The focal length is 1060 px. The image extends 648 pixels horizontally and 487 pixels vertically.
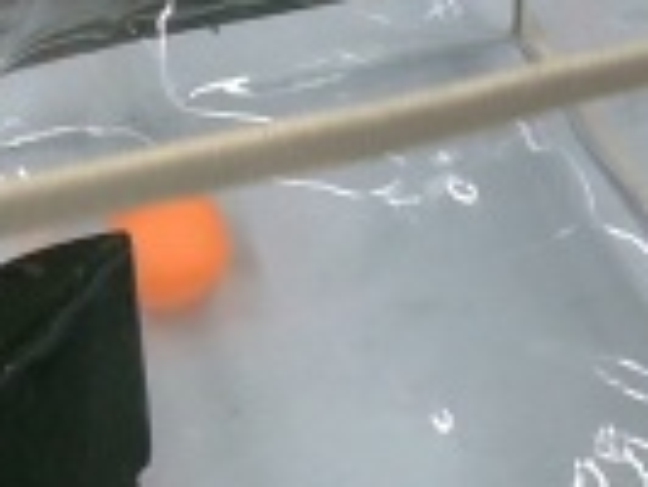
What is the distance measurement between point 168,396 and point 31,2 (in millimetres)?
137

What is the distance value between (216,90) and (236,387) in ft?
0.408

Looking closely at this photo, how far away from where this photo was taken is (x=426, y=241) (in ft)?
1.251

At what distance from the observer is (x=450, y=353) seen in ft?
1.165

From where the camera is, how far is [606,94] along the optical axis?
151mm

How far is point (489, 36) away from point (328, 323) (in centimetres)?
14.7

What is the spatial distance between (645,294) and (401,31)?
149 mm

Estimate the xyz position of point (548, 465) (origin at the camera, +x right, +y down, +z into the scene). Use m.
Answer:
(0.072, 0.071, 0.331)

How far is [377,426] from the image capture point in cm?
34.3

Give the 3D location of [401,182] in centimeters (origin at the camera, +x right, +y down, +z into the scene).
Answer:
(3.0, -2.3, 39.5)

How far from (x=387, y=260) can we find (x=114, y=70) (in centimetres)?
13.4

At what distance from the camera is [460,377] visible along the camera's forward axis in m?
0.350

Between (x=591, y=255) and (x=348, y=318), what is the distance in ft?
0.298

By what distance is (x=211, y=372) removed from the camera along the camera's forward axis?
35.7 cm

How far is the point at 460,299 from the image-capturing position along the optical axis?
36.7 cm

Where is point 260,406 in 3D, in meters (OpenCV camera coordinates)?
(-0.019, 0.053, 0.349)

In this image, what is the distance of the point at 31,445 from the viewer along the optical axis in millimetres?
78

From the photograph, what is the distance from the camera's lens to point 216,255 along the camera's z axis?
37.0cm
